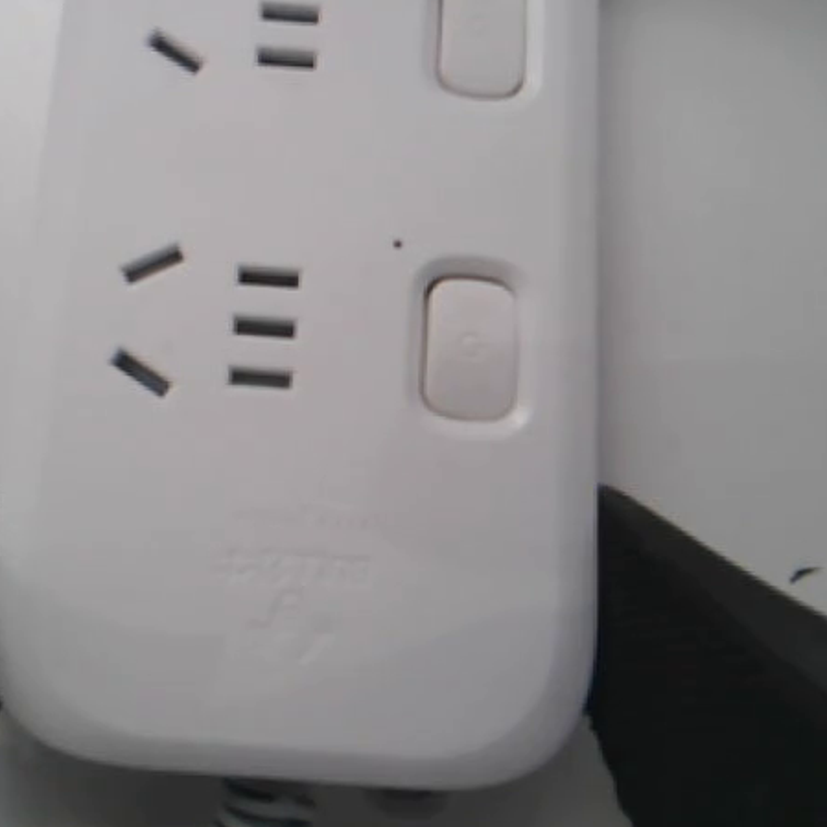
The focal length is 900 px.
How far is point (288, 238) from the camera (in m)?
0.11
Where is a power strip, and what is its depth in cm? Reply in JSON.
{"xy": [302, 505], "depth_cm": 10.4}
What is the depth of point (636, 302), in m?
0.14
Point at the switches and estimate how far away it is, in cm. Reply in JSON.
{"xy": [470, 345], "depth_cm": 10.9}
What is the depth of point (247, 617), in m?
0.10
